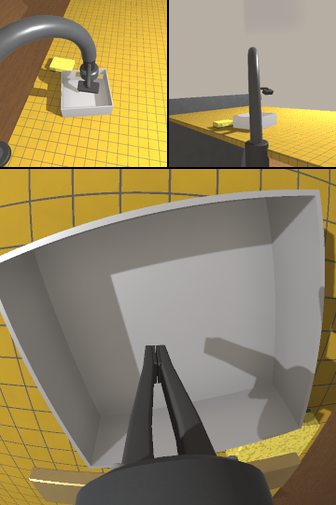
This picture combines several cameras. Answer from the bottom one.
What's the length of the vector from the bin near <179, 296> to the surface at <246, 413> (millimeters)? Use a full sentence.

A string stretched from the bin near <179, 296> to the surface at <246, 413> would measure 126 millimeters.

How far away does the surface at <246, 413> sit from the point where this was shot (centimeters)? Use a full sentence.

Looking through the camera, the surface at <246, 413> is about 21.9 centimeters away.

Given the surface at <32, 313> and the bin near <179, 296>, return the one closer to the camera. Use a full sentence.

Out of the surface at <32, 313> and the bin near <179, 296>, closest to the camera is the surface at <32, 313>.

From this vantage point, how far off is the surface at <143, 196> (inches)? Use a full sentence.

From the viewpoint of this photo, the surface at <143, 196> is 6.3 inches away.

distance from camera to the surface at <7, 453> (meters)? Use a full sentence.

Along the camera's viewing axis, the surface at <7, 453> is 0.284 meters out.

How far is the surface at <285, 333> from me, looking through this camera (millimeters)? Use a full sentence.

From the viewpoint of this photo, the surface at <285, 333> is 195 millimeters away.

